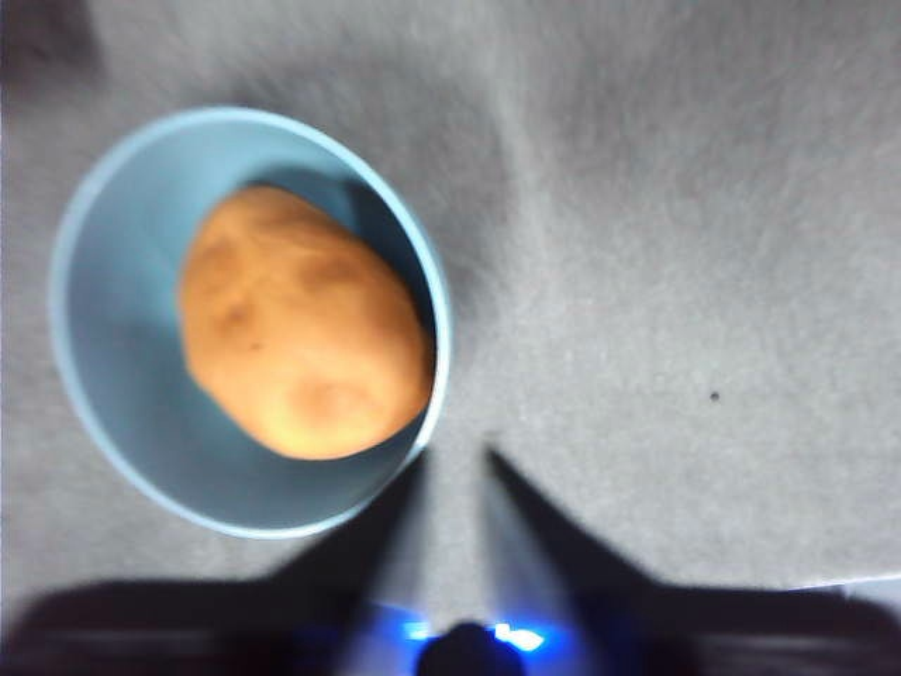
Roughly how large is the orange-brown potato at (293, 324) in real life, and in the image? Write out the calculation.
True size ~ 8.3 cm
Opposite edges: (200, 231), (399, 430)
Apparent size = sqrt((399 - 200)**2 + (430 - 231)**2) = 281 px
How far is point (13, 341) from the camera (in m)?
0.266
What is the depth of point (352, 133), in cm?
21.6
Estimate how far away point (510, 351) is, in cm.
21.8
